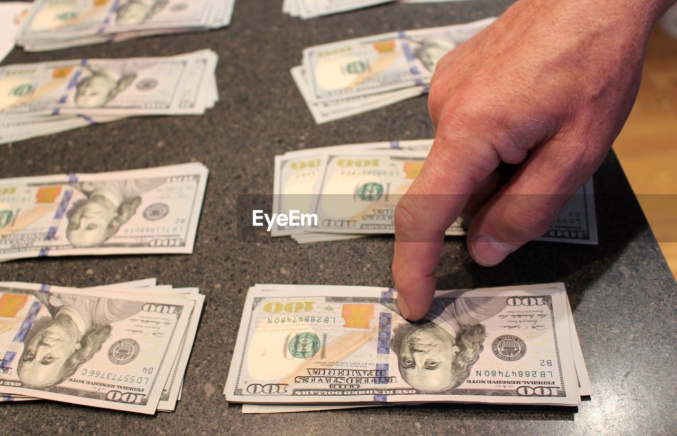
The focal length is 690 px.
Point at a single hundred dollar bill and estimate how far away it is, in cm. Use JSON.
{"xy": [403, 348], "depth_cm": 32.1}
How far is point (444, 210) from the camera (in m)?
0.291
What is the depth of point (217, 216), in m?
0.385
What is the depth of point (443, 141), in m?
0.290
